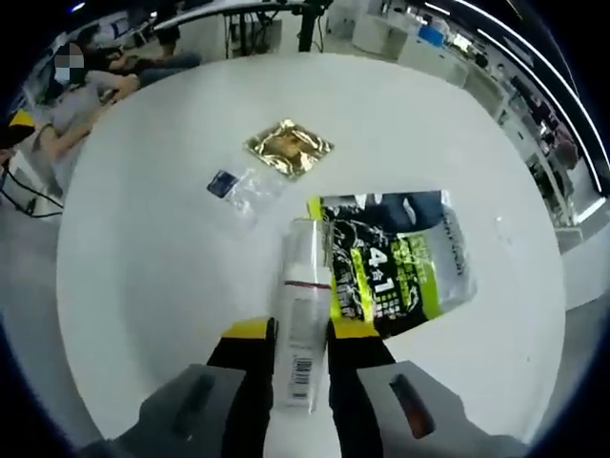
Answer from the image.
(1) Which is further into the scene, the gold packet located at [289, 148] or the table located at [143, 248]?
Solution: the gold packet
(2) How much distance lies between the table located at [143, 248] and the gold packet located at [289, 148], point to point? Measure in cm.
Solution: 16.0 centimetres
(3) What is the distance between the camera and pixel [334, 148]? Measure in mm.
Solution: 188 millimetres
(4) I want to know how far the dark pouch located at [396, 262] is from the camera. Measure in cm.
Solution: 14.7 centimetres
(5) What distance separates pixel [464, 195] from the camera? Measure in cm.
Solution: 19.3 centimetres
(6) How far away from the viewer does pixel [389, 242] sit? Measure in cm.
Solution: 15.3 centimetres
